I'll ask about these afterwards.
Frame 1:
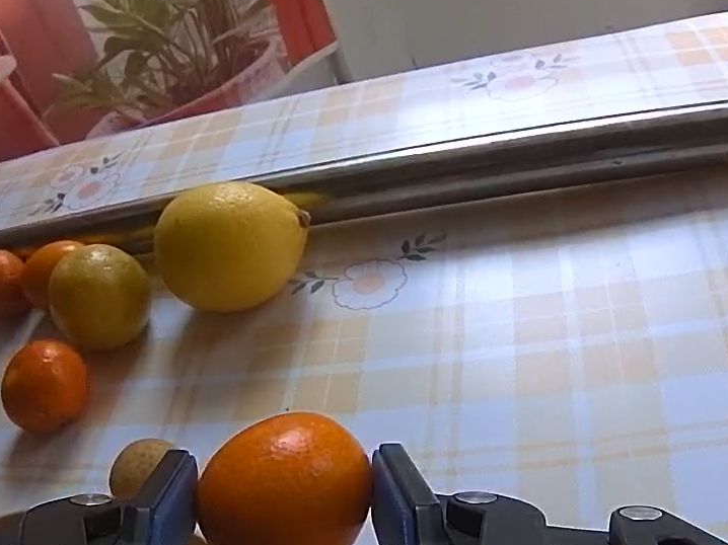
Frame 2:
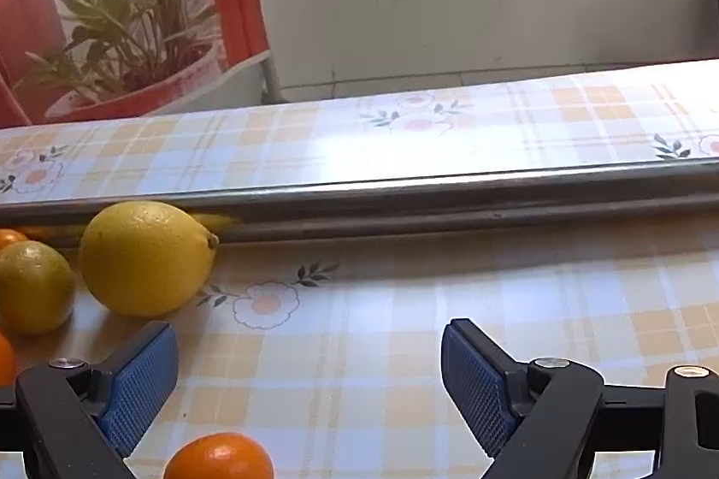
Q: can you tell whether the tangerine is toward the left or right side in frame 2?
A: Left.
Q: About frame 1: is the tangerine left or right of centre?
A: Left.
